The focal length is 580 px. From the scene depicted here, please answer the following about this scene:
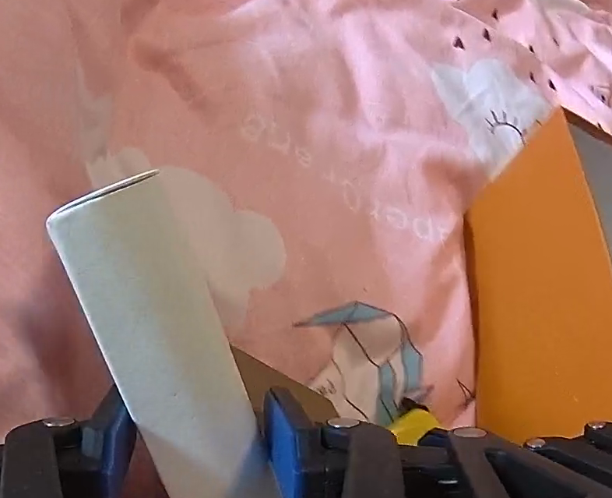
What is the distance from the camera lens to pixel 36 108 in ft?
0.625

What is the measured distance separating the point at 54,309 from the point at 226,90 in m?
0.213

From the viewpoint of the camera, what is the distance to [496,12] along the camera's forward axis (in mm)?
628

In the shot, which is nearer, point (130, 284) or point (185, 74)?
point (130, 284)

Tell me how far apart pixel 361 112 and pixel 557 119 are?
0.440 ft

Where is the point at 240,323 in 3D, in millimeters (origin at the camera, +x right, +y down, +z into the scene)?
(-31, 35, 276)

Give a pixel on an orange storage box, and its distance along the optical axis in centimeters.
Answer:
(539, 309), 30.5 centimeters

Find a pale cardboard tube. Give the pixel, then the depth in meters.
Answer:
(158, 347), 0.114 meters

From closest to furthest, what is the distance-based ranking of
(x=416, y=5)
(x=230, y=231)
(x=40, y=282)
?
1. (x=40, y=282)
2. (x=230, y=231)
3. (x=416, y=5)

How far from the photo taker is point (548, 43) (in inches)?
25.16

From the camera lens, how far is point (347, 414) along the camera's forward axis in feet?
0.936

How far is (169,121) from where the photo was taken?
1.048 feet

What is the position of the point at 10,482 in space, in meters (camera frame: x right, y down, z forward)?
(-0.041, 0.034, 0.071)

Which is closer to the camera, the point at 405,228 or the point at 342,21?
the point at 405,228

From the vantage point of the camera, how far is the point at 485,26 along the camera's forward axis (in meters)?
0.520

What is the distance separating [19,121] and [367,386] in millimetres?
211

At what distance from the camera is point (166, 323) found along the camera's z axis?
115mm

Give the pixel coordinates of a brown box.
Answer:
(286, 386)

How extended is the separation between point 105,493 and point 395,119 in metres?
0.357

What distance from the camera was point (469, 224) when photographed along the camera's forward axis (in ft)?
1.342
